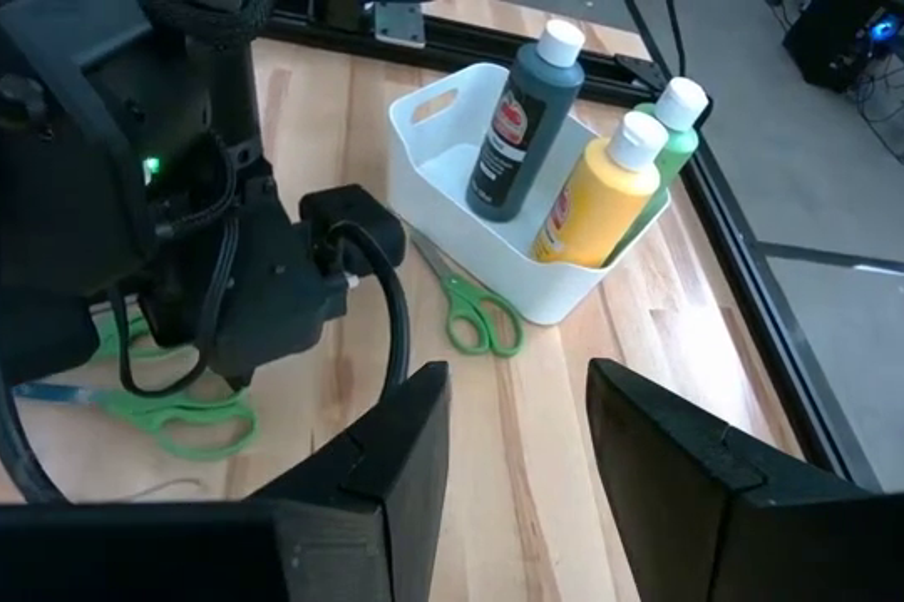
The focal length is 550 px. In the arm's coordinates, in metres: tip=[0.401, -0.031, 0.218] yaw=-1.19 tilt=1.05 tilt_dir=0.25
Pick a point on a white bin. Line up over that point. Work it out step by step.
White bin: at (446, 159)
Going straight down, the gripper lands at: (397, 601)
Offset right in the picture ≈ 0.008 m
Offset up in the picture ≈ 0.347 m
Picture right, in the arm's axes = (cos(yaw), sin(yaw)) = (cos(-1.19), sin(-1.19)) = (0.372, -0.928)
Picture up, in the arm's axes = (-sin(yaw), cos(yaw)) = (0.928, 0.372)
Move = offset right × picture right + offset up × picture up = 0.008 × (0.372, -0.928) + 0.347 × (0.928, 0.372) = (0.325, 0.122) m
New position = tip + move = (0.401, -0.031) + (0.325, 0.122) = (0.726, 0.091) m
Length of the move = √(0.325² + 0.122²) = 0.347 m
Lined up already (within 0.02 m)? 0.347 ≥ 0.02, so no
